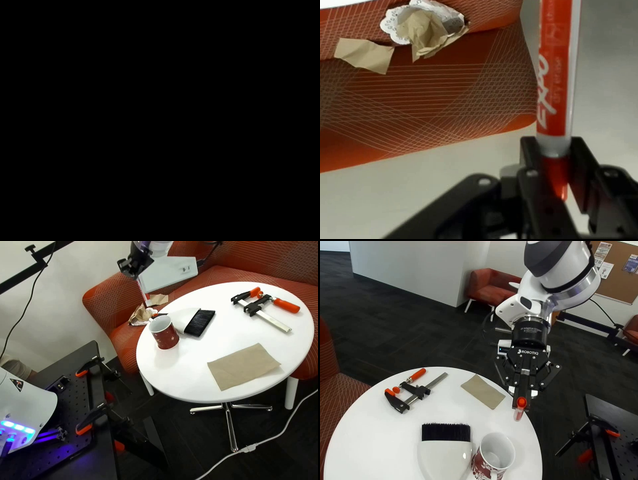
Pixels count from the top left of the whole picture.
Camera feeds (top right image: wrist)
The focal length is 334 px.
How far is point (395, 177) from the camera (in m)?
1.21
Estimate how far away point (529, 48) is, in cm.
131.4
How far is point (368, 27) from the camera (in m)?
1.01
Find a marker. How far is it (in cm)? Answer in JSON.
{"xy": [558, 63], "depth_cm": 14.6}
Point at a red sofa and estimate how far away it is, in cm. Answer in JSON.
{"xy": [377, 103], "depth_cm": 110.2}
